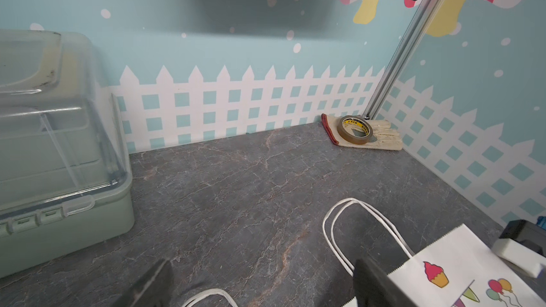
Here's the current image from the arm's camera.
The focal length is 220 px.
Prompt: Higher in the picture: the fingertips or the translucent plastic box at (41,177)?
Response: the translucent plastic box at (41,177)

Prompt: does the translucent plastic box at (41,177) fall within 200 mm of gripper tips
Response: no

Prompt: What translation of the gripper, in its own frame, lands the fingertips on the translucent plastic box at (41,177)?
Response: 209 mm to the left / 25 mm down / 112 mm forward

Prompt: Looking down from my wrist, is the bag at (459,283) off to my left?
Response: no

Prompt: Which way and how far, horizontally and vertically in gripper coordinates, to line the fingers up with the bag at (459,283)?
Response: 228 mm to the right / 149 mm down

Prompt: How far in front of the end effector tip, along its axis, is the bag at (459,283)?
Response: 94 mm

